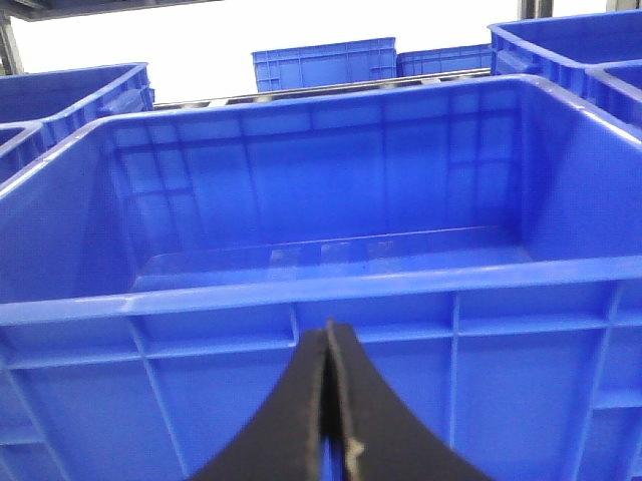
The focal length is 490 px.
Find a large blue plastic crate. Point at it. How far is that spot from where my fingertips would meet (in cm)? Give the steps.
Where the fingertips would meet: at (327, 363), depth ≈ 11.7 cm
Large blue plastic crate: at (362, 60), depth ≈ 138.9 cm
Ahead = object depth - fingertip depth = 138.9 - 11.7 = 127.2 cm
Right of the fingertips ≈ 10.6 cm
Down from the fingertips ≈ -51.0 cm
Distance = √(ahead² + right² + down²) = √(127.2² + 10.6² + (-51.0)²) = 137.5 cm
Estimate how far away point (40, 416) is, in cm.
23.3
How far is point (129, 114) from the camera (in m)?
0.482
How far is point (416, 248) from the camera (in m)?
0.504
